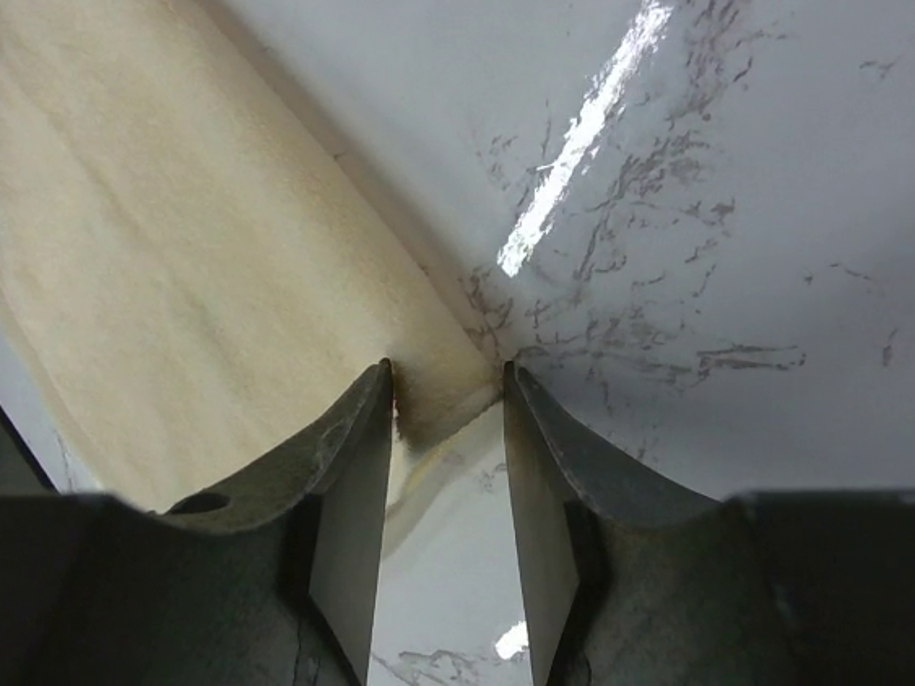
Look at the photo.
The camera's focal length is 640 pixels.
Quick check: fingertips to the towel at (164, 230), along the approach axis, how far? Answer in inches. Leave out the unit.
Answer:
2.9
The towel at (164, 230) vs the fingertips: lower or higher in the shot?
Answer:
higher
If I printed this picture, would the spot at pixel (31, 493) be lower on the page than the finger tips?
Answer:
yes
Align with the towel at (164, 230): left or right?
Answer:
left
